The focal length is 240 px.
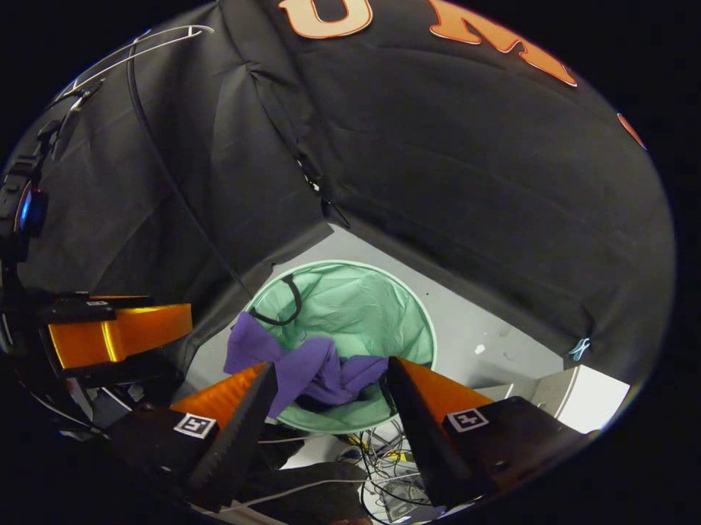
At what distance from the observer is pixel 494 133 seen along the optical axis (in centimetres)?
42.2

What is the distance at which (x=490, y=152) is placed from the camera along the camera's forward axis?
0.473 metres

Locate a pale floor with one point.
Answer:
[491,335]

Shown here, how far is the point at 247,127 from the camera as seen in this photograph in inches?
26.07

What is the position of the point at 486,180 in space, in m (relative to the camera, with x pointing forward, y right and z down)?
(0.546, 0.392, -0.262)

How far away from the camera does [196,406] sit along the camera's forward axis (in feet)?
0.256

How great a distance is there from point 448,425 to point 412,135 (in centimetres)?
71.3

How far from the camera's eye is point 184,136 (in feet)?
1.757

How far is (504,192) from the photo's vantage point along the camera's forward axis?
53.7 cm

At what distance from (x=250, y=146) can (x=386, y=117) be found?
49.9 cm

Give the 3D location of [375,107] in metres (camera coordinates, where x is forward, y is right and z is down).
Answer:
(0.541, 0.089, -0.513)

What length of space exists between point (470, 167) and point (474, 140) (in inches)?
3.73

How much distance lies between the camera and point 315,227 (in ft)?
3.617

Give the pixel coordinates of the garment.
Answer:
(313, 369)

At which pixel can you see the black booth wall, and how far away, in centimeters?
(476, 182), 57.3 centimeters

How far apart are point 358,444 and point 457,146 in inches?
40.29

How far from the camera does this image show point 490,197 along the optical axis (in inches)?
22.78
